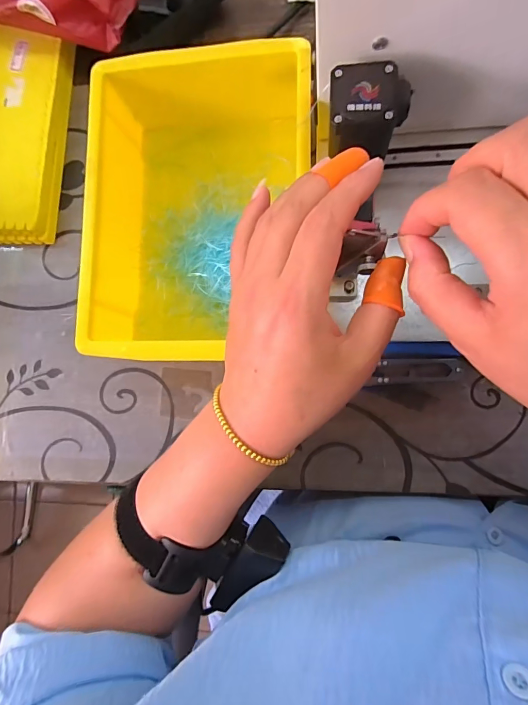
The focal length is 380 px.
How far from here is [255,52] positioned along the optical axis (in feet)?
1.03

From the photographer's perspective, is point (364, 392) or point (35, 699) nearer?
point (35, 699)

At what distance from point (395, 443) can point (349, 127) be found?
0.788 feet

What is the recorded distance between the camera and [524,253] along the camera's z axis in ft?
0.45

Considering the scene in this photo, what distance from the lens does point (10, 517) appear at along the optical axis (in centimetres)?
118.0

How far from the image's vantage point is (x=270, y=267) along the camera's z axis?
0.612 feet

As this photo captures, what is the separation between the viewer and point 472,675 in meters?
0.17

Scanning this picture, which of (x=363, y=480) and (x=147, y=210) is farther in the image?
(x=147, y=210)

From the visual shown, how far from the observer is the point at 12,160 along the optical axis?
371 millimetres

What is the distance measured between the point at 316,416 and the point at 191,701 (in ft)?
0.45

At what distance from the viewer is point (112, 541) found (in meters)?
0.25

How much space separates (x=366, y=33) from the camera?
240 millimetres

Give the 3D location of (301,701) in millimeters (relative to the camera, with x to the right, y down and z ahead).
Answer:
(16, 150, 165)

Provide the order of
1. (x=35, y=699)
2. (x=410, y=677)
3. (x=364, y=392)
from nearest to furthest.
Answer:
1. (x=410, y=677)
2. (x=35, y=699)
3. (x=364, y=392)

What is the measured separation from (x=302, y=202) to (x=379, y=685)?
22.0 cm

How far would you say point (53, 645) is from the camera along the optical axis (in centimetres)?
22.6

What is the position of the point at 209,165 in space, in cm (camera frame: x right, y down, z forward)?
(-5.3, -18.1, 37.3)

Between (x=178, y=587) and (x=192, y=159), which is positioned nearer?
(x=178, y=587)

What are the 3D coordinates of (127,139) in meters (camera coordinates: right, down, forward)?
(-0.126, -0.196, 0.354)

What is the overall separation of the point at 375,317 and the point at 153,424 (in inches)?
9.43

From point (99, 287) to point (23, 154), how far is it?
181 millimetres

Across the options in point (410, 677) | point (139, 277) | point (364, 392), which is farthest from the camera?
point (139, 277)

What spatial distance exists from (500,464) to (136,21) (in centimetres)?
50.7
